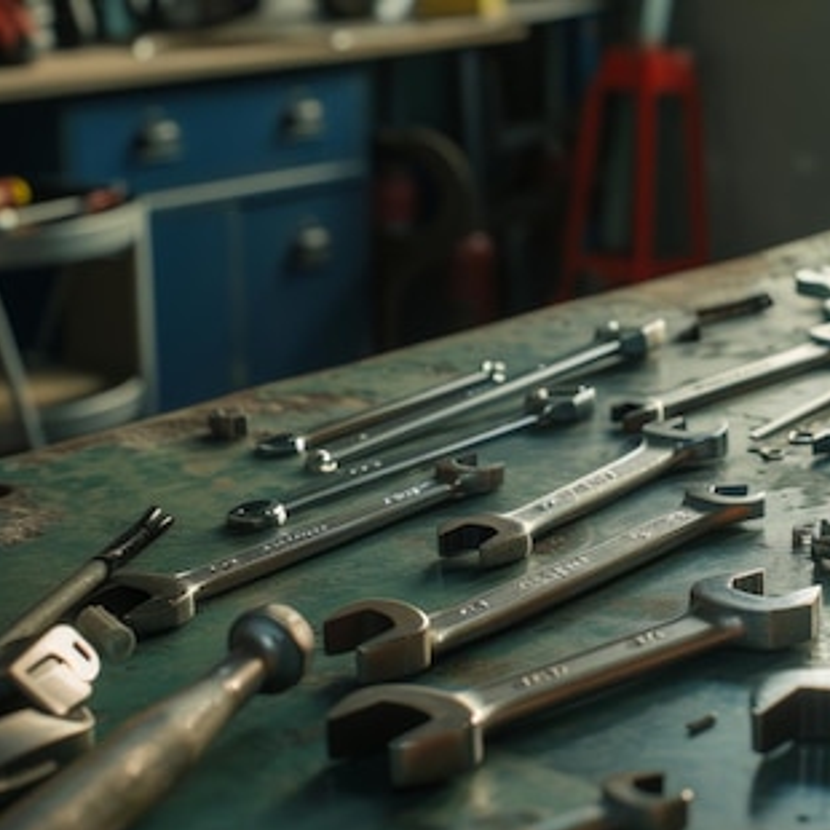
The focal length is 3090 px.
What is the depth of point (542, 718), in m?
1.329
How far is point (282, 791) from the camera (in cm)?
128.0
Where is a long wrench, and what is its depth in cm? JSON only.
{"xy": [526, 694], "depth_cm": 132.1}
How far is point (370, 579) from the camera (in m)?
1.459
